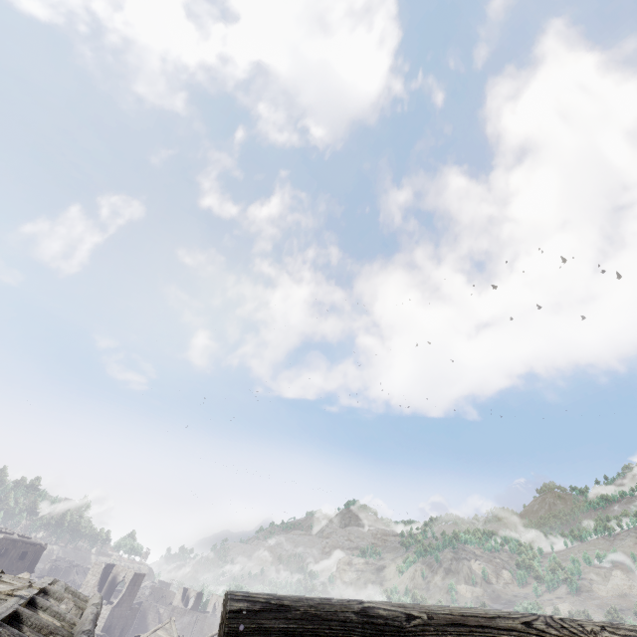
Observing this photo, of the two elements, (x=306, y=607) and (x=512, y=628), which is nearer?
(x=306, y=607)

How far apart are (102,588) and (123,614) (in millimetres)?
5881

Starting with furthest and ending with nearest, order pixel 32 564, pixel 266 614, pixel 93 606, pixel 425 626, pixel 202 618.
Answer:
pixel 202 618
pixel 32 564
pixel 93 606
pixel 425 626
pixel 266 614

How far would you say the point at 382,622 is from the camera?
103 inches

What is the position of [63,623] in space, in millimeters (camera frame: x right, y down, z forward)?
(-8178, 9773, 10203)

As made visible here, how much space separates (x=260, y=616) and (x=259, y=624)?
47 mm

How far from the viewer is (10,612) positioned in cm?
809

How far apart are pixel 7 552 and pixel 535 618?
58.4 meters

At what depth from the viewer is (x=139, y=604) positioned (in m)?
66.8

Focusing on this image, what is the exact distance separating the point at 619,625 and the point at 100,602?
16671 millimetres

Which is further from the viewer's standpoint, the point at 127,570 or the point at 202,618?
the point at 202,618

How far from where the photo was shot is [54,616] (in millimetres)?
10297

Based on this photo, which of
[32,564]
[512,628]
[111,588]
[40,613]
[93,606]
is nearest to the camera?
[512,628]

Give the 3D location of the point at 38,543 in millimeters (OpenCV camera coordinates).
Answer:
(-35820, 28821, 40719)

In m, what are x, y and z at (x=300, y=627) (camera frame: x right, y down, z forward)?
(-0.14, 2.33, 2.40)

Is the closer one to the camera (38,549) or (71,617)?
(71,617)

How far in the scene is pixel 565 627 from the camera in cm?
308

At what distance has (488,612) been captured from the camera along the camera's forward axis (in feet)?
9.86

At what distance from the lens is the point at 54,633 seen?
8.74 metres

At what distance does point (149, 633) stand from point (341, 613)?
4664 cm

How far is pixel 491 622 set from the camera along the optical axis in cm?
290

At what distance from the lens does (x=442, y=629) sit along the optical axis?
8.89 feet

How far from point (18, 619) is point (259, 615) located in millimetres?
11454
